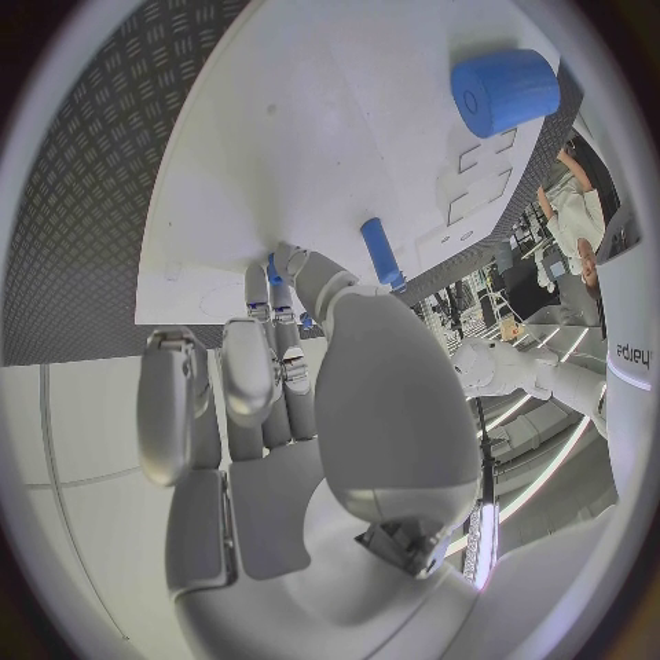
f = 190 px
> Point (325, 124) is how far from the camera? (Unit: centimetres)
6.6 cm, roughly.
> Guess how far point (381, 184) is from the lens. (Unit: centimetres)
Roughly 11.0 cm.
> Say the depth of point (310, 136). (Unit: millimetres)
Somewhere near 70 mm.
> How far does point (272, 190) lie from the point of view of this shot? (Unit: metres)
About 0.091 m from the camera.
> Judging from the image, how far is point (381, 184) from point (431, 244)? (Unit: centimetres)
14.5 cm
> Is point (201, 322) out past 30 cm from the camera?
No
